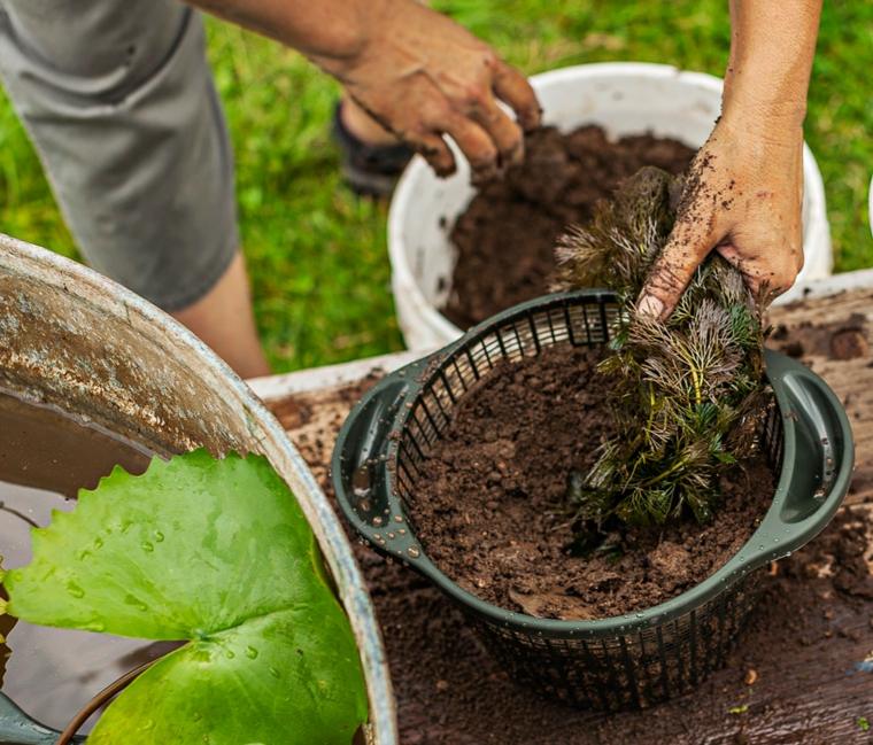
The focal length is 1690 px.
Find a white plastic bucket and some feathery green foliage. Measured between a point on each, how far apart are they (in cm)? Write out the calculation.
White plastic bucket: at (564, 110), depth ≈ 143.8 cm
Feathery green foliage: at (664, 367), depth ≈ 83.9 cm
Difference in the image plane ≈ 22.0 cm
Depth difference = 143.8 - 83.9 = 59.9 cm
Total distance = sqrt(difference in the image plane^2 + depth difference^2) = sqrt(22.0^2 + 59.9^2) = 63.8 cm
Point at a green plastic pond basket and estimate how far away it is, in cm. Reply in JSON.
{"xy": [623, 639], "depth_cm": 81.4}
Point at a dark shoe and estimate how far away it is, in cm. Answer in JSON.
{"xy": [368, 161], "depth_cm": 158.1}
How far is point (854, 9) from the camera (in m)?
1.64
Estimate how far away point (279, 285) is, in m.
1.56
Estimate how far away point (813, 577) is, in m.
0.94
